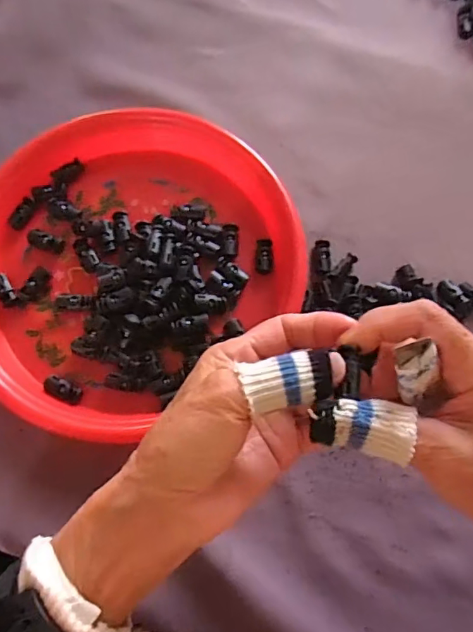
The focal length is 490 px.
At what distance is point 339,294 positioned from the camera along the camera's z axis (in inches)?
14.65

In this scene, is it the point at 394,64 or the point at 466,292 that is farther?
the point at 394,64

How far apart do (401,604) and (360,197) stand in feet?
1.010

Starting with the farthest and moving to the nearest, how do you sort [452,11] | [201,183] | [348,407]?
[452,11], [201,183], [348,407]

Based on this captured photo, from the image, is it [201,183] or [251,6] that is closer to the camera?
[201,183]

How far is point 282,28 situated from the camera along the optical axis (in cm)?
45.3

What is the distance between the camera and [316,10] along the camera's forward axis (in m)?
0.455

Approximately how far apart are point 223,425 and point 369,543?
200mm

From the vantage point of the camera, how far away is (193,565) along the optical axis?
12.66 inches

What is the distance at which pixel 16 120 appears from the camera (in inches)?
17.16

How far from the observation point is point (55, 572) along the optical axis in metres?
0.218

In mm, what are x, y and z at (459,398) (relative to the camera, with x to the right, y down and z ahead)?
(96, 35, 208)

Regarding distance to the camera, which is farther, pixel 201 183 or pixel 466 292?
pixel 201 183

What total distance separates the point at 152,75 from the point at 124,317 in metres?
0.237

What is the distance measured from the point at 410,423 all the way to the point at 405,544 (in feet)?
0.604

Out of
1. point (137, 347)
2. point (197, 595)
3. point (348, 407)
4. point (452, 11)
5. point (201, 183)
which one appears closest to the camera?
point (348, 407)

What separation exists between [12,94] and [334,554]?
0.460 meters

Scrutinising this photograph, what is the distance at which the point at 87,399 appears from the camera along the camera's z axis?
365 millimetres

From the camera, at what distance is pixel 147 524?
0.218 metres

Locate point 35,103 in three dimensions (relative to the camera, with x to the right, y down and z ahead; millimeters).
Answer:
(-180, -190, 441)

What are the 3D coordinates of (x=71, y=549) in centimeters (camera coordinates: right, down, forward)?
(-7.4, 10.4, 22.3)

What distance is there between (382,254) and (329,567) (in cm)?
23.8

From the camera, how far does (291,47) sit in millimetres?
448
